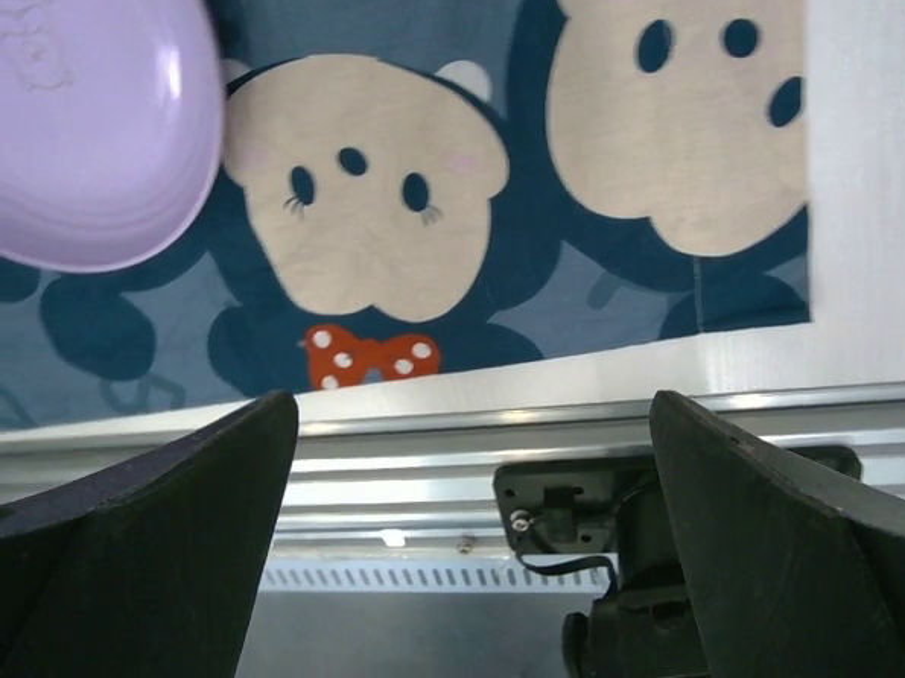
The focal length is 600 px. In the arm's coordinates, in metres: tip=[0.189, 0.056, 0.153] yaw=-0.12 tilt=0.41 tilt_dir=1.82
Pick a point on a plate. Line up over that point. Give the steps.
Plate: at (110, 55)
Spot straight below the gripper: (522, 217)
Error right in the image ≈ -0.183 m
Error up in the image ≈ 0.065 m
Image right, in the arm's axes = (cos(yaw), sin(yaw)) = (cos(-0.12), sin(-0.12)) = (0.993, -0.120)
Image up, in the arm's axes = (-sin(yaw), cos(yaw)) = (0.120, 0.993)
Move = error right * image right + error up * image up = -0.183 * (0.993, -0.120) + 0.065 * (0.120, 0.993) = (-0.174, 0.087) m
New position = tip + move = (0.189, 0.056) + (-0.174, 0.087) = (0.015, 0.143) m
Distance to move = sqrt((-0.174)^2 + 0.087^2) = 0.195 m
Lined up before moving (within 0.02 m)? 0.195 >= 0.02, so no
